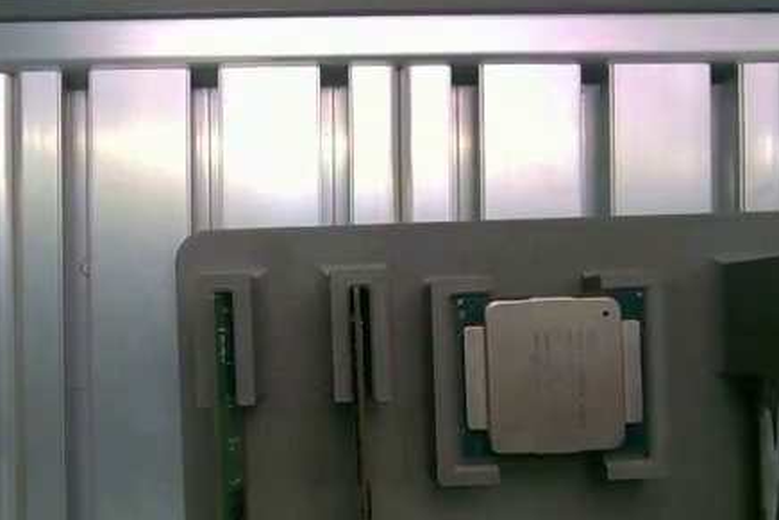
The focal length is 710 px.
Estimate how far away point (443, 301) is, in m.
0.20
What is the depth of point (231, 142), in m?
0.21
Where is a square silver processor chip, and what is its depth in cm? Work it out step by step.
Pixel: (556, 392)
Endpoints: (552, 299), (557, 453)
Size in pixels = sqrt((557 - 552)^2 + (453 - 299)^2) = 154 px
True size ≈ 4.2 cm
Distance from the camera = focal length * true size / size in pixels = 710 * 4.2 / 154 = 19.4 cm
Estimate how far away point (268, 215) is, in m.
0.21
